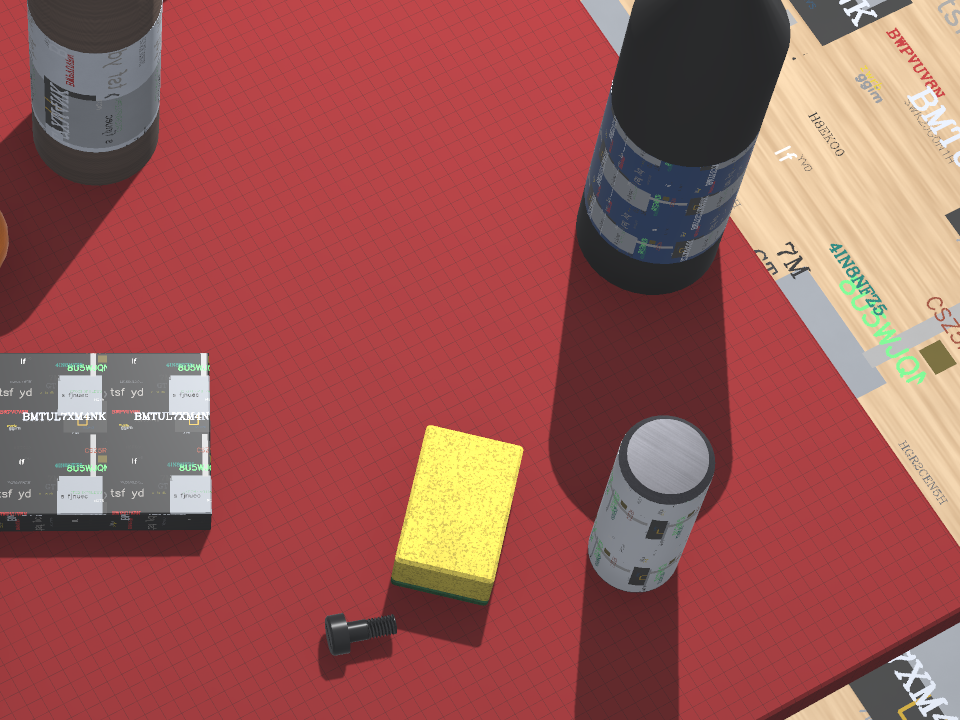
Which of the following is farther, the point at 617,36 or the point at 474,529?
the point at 617,36

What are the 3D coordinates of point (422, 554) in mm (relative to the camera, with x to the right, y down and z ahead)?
(-32, 109, 1812)

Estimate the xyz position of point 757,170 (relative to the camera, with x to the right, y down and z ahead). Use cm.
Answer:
(23.2, -15.9, 269.8)

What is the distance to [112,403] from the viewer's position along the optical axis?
6.060 feet

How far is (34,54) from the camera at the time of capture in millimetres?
1842

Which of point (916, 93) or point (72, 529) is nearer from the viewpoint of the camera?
point (72, 529)

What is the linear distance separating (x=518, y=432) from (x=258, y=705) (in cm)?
22.9

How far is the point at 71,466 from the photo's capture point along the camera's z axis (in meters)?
1.827

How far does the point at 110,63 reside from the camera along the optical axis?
1.815m

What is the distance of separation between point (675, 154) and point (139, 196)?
1.131ft

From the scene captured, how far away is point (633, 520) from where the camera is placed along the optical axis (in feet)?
5.799

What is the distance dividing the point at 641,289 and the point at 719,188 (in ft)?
0.394

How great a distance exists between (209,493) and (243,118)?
0.263 meters

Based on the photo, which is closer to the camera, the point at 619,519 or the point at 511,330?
the point at 619,519

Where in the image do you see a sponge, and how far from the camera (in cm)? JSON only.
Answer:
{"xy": [457, 515], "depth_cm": 182.5}

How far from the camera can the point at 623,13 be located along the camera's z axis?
2754 millimetres

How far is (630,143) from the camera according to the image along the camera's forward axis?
5.940 ft

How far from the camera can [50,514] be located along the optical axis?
5.949 ft

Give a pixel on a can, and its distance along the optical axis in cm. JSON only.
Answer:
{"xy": [650, 503], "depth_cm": 174.1}
